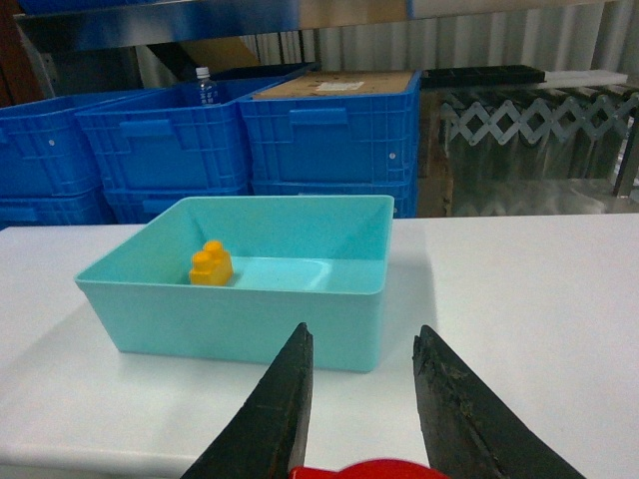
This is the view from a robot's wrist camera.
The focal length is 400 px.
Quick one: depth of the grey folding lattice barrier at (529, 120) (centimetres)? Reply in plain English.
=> The grey folding lattice barrier at (529, 120) appears at a camera distance of 132.3 centimetres.
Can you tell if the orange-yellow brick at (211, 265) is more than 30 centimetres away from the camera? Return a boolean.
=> True
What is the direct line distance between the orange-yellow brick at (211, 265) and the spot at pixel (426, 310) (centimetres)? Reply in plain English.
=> A straight line from the orange-yellow brick at (211, 265) to the spot at pixel (426, 310) would be 27.1 centimetres long.
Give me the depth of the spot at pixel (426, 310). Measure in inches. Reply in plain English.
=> In this image, the depth of the spot at pixel (426, 310) is roughly 18.6 inches.
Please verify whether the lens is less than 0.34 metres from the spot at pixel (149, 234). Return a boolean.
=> False
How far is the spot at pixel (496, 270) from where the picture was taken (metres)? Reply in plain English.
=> The spot at pixel (496, 270) lies at roughly 0.535 metres from the camera.
